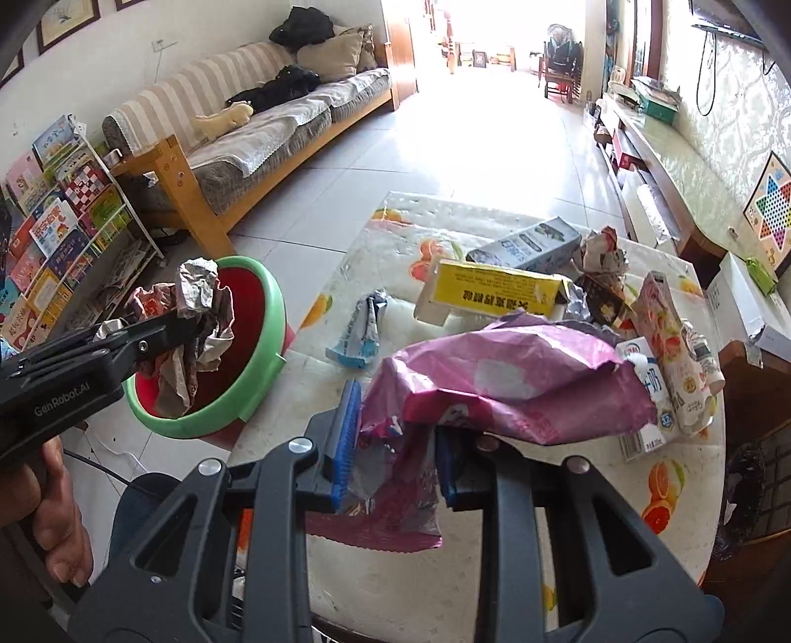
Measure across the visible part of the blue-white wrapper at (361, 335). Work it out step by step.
True span ≈ 8.8 cm
Opposite edges: (341, 366), (389, 295)
Apparent span = sqrt((389 - 341)^2 + (366 - 295)^2) = 86 px
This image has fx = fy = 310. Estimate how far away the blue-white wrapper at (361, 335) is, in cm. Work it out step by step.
Distance from the camera = focal length * true span / apparent span = 310 * 8.8 / 86 = 31.7 cm
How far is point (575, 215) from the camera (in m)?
1.08
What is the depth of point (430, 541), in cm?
9.0
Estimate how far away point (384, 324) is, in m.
0.32
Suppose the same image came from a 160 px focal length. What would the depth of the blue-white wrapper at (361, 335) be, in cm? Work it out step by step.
Distance from the camera = focal length * true span / apparent span = 160 * 8.8 / 86 = 16.4 cm
